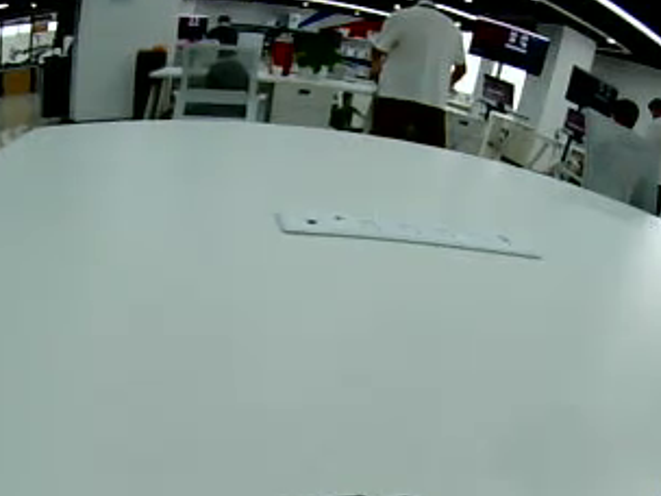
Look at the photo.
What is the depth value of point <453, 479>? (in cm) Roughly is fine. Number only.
18
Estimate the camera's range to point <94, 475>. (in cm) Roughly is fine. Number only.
15
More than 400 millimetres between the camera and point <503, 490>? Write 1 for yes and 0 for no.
0
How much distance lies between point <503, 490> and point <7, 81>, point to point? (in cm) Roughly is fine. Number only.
609
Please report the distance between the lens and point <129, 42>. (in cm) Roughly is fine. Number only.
449
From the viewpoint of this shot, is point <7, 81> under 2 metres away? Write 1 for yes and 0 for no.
0
